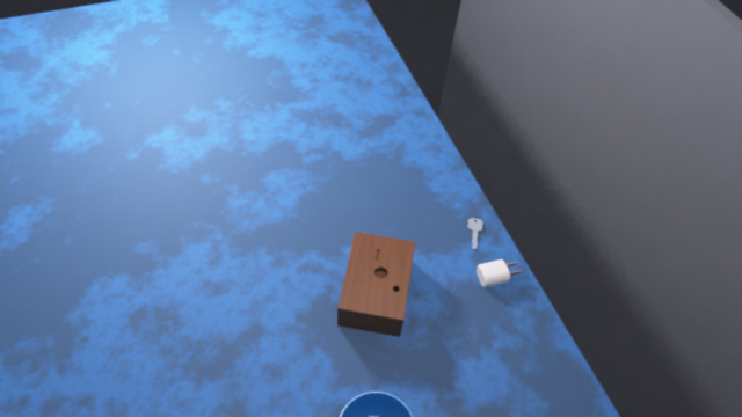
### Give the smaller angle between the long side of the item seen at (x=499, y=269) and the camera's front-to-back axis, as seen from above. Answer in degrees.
Approx. 69 degrees

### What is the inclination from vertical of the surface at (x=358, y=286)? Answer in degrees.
Approx. 90 degrees

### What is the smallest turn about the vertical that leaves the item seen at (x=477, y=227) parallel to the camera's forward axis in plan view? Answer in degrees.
Approx. 5 degrees

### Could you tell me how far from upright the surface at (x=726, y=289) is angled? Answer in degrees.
Approx. 0 degrees

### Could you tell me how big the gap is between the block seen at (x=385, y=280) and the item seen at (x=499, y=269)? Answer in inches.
Approx. 3.4 in

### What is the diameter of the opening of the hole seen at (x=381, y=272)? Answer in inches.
Approx. 0.6 in

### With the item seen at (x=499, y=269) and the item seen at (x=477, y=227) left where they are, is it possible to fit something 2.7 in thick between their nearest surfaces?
No

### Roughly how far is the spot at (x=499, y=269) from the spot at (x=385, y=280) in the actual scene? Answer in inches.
Approx. 6.1 in

